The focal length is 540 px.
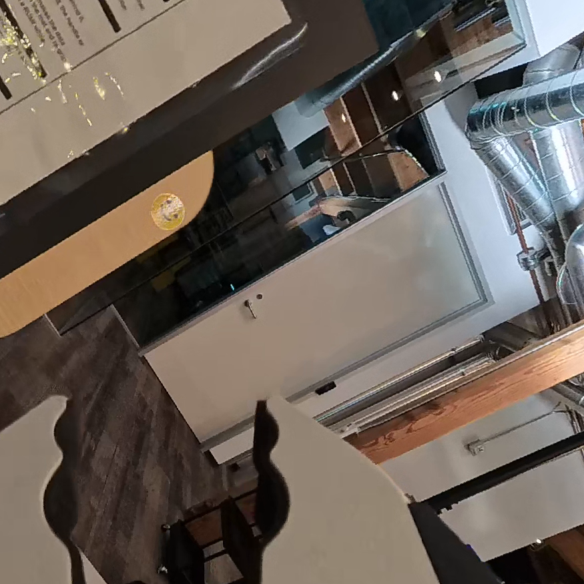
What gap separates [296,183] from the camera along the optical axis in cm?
404.9

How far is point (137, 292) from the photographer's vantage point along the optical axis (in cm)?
410.6

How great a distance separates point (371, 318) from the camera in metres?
4.317

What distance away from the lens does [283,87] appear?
0.458 m

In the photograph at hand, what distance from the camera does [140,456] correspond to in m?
2.835

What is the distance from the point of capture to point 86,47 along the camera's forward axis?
0.378 metres

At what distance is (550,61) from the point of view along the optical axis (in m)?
3.308

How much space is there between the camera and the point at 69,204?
37.2cm

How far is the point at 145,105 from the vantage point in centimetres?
39.3
